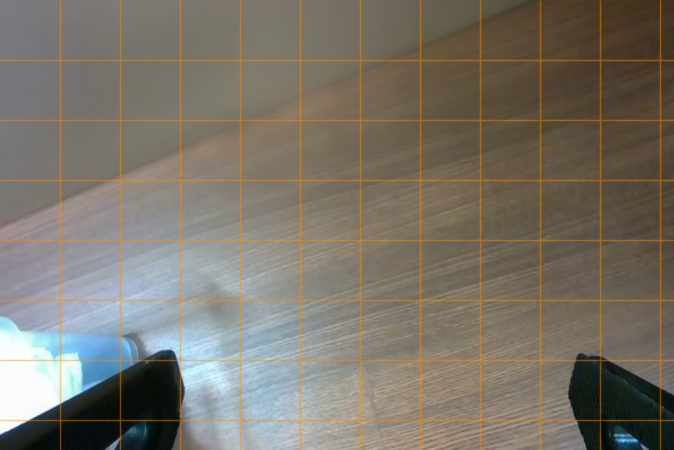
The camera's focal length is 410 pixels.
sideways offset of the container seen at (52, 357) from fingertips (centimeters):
left 28
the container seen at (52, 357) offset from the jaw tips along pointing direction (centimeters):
18
